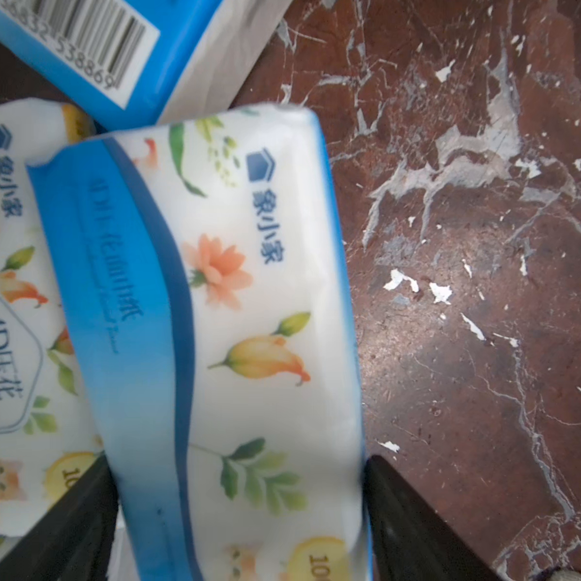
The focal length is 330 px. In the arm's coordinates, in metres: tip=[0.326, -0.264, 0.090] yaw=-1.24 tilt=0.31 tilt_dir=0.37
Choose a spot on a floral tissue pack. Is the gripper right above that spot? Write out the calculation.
Floral tissue pack: at (236, 302)
Spot straight below the gripper: (246, 473)
Offset right in the image ~ -0.002 m
Offset up in the image ~ 0.049 m
Image right, in the arm's axes = (cos(yaw), sin(yaw)) = (cos(-1.24), sin(-1.24)) = (0.325, -0.946)
Image up, in the arm's axes = (-sin(yaw), cos(yaw)) = (0.946, 0.325)
Move = offset right * image right + offset up * image up = -0.002 * (0.325, -0.946) + 0.049 * (0.946, 0.325) = (0.046, 0.018) m
New position = tip + move = (0.326, -0.264) + (0.046, 0.018) = (0.372, -0.246) m
Distance to move = sqrt(0.046**2 + 0.018**2) = 0.049 m
Lined up (within 0.02 m)? 0.049 >= 0.02, so no
